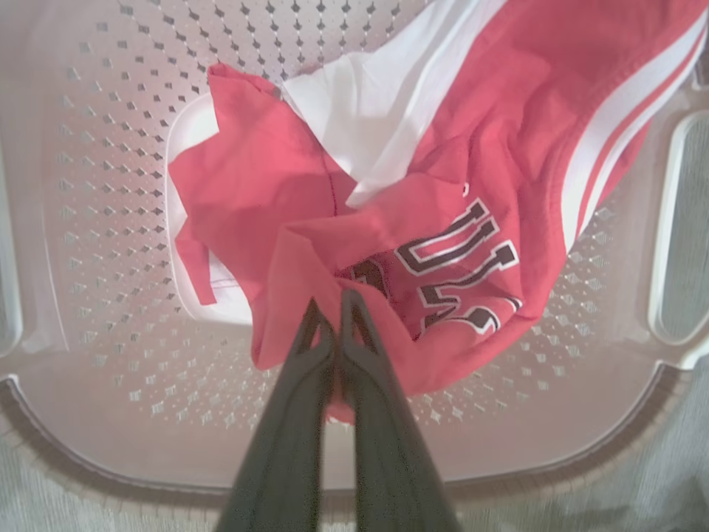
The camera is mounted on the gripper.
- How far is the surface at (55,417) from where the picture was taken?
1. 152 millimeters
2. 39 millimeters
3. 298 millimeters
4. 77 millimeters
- 1. 152 millimeters
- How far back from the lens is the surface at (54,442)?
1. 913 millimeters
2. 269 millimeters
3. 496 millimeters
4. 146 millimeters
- 4. 146 millimeters
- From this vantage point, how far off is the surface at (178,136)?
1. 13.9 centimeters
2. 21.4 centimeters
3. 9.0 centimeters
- 2. 21.4 centimeters
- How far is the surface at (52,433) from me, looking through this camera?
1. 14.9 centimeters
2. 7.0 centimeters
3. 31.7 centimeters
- 1. 14.9 centimeters
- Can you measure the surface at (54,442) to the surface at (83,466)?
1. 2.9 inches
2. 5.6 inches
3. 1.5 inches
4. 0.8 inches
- 4. 0.8 inches
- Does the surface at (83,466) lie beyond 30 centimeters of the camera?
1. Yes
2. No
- 2. No
